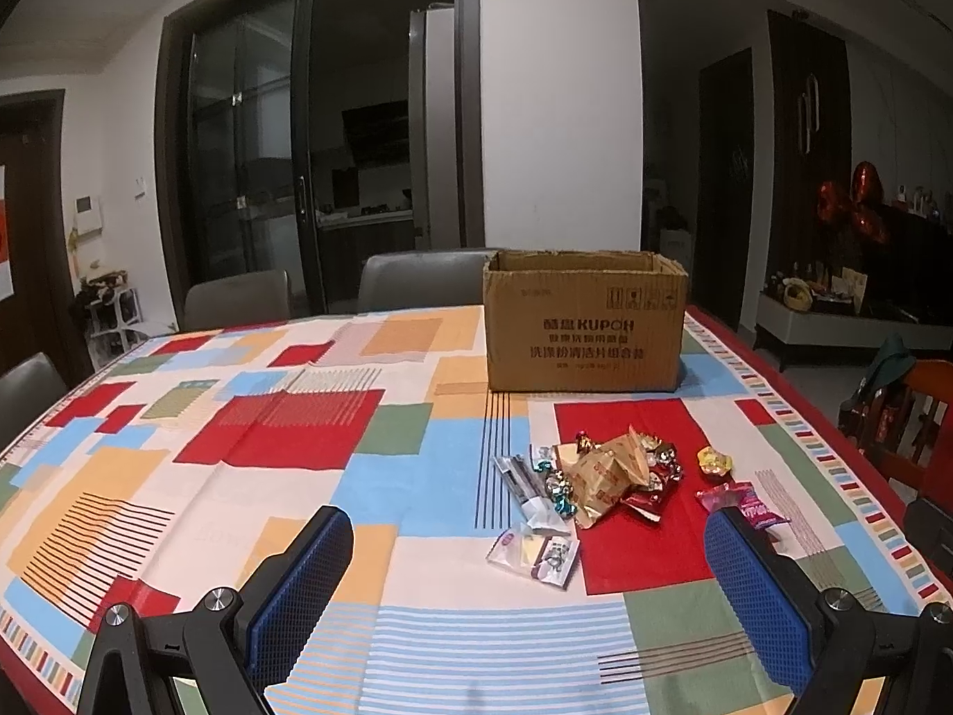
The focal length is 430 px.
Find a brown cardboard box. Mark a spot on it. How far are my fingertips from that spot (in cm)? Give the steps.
Where the fingertips would meet: at (527, 499), depth ≈ 13.1 cm
Brown cardboard box: at (573, 322), depth ≈ 47.6 cm
Ahead = object depth - fingertip depth = 47.6 - 13.1 = 34.5 cm
Right of the fingertips ≈ 5.2 cm
Down from the fingertips ≈ -11.0 cm
Distance = sqrt(ahead^2 + right^2 + down^2) = sqrt(34.5^2 + 5.2^2 + (-11.0)^2) = 36.6 cm
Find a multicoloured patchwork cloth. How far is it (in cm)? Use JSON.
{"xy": [447, 679], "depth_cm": 20.7}
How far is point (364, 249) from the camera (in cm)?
332.9
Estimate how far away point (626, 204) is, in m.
1.47
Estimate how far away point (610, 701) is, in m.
0.19
